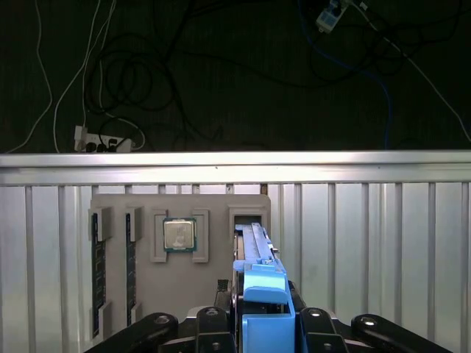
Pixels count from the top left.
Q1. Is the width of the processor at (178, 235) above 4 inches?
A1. No

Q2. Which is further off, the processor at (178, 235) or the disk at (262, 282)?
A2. processor

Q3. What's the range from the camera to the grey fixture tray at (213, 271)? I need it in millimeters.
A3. 334

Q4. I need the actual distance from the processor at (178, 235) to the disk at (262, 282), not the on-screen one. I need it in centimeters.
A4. 21.3

